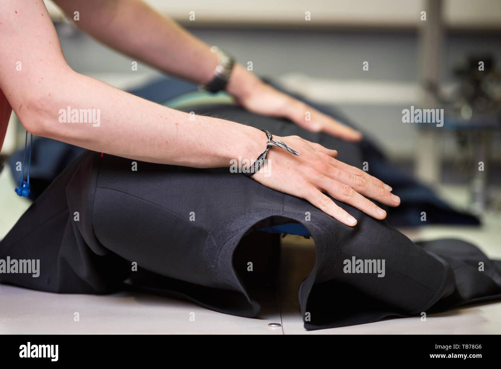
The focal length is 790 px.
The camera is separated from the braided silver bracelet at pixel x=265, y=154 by 1.009 meters.
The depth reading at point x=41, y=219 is 1.137 meters.
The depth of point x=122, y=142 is 0.960 meters.
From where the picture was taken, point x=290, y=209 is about 0.982 meters away.
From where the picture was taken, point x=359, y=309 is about 1.042 meters away.
